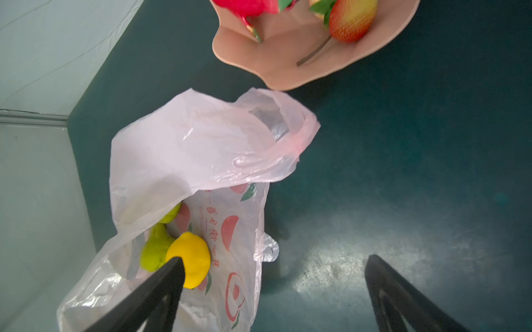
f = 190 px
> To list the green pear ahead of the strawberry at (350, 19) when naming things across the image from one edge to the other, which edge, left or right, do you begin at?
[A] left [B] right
A
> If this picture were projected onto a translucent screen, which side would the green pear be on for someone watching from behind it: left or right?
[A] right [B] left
A
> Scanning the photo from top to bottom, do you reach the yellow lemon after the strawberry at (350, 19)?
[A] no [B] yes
B
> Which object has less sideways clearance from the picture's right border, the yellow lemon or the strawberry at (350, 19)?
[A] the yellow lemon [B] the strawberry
B
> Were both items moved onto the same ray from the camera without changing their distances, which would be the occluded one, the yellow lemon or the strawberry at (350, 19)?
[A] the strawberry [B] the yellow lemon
B
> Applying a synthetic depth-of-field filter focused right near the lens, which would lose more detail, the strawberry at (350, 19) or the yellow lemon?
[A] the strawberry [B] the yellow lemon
B
